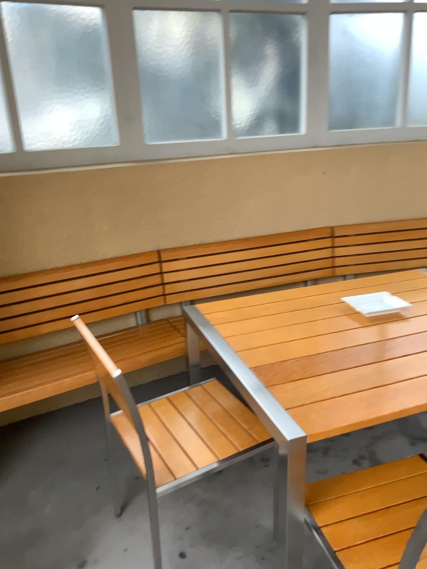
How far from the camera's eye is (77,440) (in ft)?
7.45

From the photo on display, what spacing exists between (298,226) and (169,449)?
1.76 m

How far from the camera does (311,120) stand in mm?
2830

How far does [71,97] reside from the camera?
92.0 inches

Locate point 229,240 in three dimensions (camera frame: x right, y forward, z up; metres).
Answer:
(0.10, 2.73, 0.22)

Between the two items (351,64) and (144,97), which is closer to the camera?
(144,97)

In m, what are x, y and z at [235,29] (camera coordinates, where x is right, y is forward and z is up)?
(0.13, 2.58, 1.37)

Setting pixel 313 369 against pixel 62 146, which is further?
pixel 62 146

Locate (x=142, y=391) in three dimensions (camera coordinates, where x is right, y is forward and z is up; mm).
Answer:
(-388, 2598, -625)

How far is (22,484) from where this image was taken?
2.01 m

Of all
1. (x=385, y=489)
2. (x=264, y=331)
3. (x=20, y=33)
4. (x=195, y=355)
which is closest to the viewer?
(x=385, y=489)

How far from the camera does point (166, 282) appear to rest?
2.57 meters

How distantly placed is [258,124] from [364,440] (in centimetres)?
183

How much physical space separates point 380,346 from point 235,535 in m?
0.87

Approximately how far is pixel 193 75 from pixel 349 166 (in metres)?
1.06

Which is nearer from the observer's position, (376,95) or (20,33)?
(20,33)

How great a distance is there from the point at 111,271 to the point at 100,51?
110 centimetres

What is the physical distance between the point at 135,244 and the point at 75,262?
1.09 feet

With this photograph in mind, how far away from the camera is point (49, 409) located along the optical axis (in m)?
2.31

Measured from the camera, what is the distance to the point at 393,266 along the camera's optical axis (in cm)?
294

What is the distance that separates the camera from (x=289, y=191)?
2779 mm

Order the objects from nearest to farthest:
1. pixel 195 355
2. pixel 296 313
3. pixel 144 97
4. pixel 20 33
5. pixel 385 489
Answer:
pixel 385 489, pixel 296 313, pixel 195 355, pixel 20 33, pixel 144 97

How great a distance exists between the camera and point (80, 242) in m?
2.38
